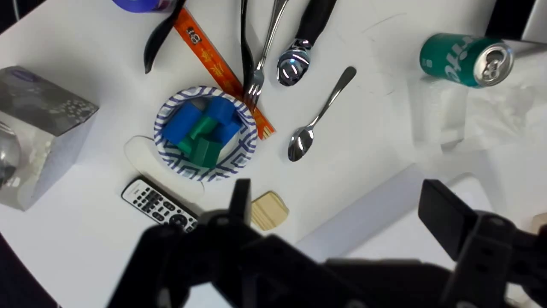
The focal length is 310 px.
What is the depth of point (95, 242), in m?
0.56
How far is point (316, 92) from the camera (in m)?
0.50
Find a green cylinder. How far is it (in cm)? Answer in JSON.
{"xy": [456, 60], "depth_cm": 42.5}
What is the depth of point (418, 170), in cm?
58.3
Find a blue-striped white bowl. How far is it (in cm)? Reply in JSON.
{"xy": [236, 159], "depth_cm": 50.0}
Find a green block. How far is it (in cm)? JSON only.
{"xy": [206, 151], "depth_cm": 45.3}
